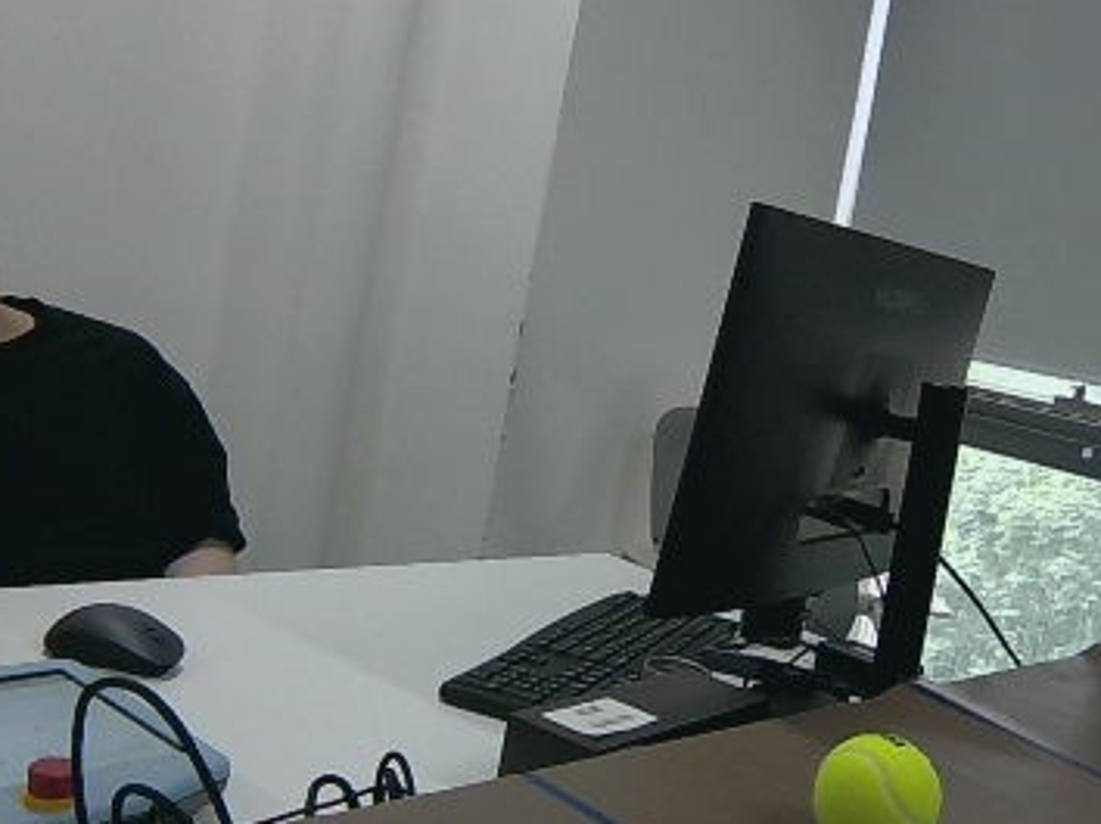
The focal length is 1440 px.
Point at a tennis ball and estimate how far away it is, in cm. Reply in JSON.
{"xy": [875, 800], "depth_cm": 75.5}
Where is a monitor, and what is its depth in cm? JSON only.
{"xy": [825, 427], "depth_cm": 121.6}
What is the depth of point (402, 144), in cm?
260.2
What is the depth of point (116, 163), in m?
2.465
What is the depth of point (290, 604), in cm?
138.9
